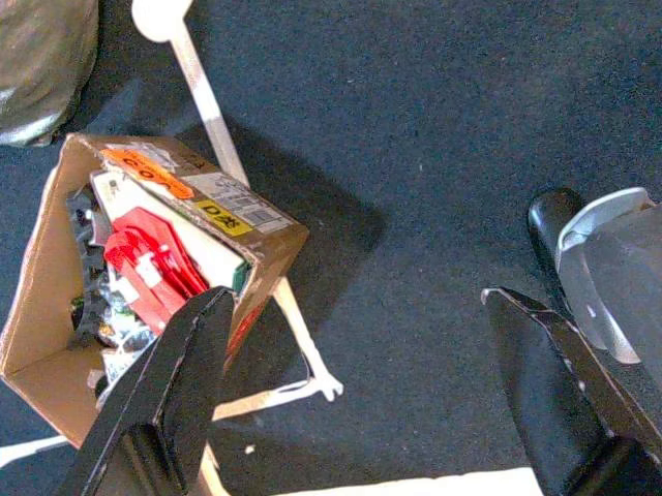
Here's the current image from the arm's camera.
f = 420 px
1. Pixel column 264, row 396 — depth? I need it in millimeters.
Around 757 millimetres.
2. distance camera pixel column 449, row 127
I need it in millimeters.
Around 573 millimetres.
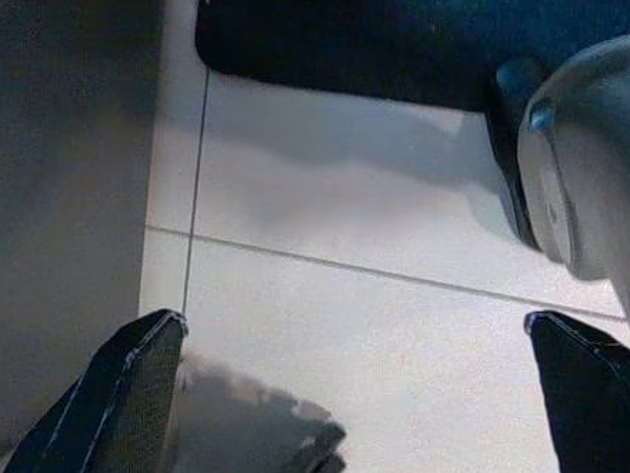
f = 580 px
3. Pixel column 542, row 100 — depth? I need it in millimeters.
Around 257 millimetres.
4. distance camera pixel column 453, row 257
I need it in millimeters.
Around 606 millimetres.
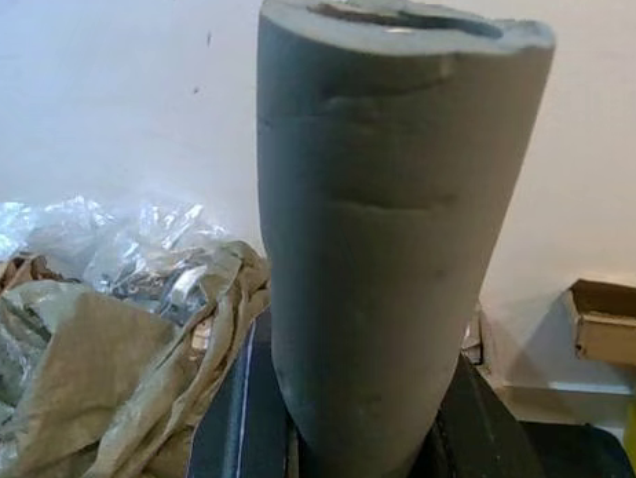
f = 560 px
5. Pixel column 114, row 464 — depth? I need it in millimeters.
Around 706 millimetres.
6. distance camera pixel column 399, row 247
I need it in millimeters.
Around 74 millimetres.
